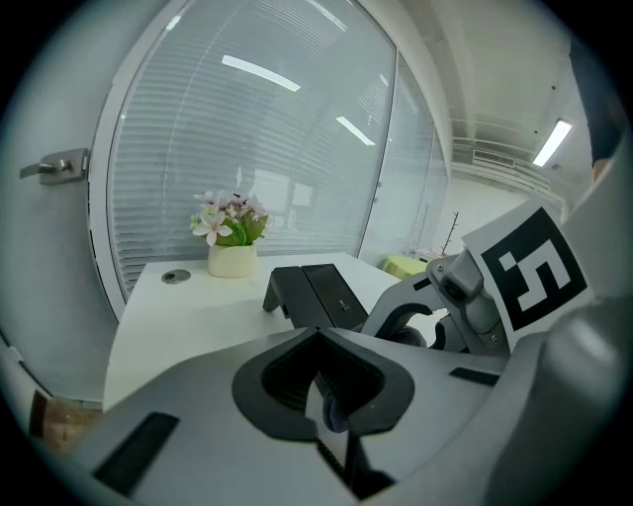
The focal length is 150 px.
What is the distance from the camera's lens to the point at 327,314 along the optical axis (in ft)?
0.592

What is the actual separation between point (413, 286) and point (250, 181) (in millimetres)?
471

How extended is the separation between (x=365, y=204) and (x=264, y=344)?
2.745 feet

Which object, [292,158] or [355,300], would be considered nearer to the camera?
[355,300]

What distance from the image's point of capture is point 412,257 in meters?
1.883

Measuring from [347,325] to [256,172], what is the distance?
1.515ft

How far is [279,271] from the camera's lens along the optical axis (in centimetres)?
19.5

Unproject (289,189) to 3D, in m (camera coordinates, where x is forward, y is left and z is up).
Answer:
(0.490, 0.092, 0.227)

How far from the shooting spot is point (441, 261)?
0.101m

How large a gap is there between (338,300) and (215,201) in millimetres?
308

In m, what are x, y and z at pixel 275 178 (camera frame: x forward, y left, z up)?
(0.446, 0.130, 0.247)

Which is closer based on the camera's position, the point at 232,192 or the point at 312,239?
the point at 232,192

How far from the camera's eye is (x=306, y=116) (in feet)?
1.349

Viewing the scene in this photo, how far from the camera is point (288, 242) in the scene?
0.568 meters

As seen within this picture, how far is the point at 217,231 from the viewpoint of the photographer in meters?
0.250

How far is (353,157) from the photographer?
611 millimetres

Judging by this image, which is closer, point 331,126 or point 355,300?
point 355,300

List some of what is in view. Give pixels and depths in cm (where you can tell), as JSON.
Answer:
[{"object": "little potted flower", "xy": [230, 260], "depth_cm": 30.9}, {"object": "lever-handled door", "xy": [57, 167]}]
